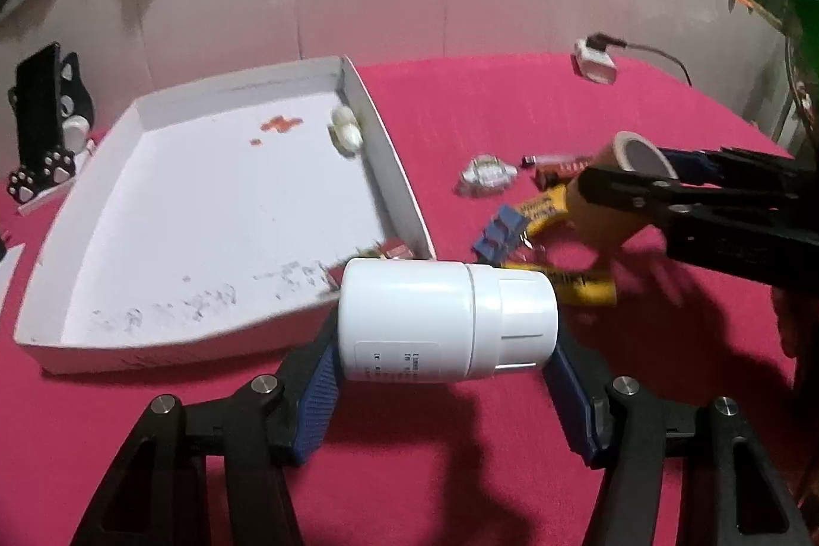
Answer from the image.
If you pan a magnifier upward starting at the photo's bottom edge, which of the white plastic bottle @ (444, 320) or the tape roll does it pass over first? The white plastic bottle
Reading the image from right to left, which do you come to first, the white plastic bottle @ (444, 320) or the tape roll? The tape roll
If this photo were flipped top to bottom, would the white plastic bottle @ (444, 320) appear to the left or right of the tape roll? Left
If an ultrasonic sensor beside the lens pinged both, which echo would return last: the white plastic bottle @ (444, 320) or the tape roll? The tape roll
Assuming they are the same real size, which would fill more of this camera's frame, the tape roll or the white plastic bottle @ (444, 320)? The white plastic bottle
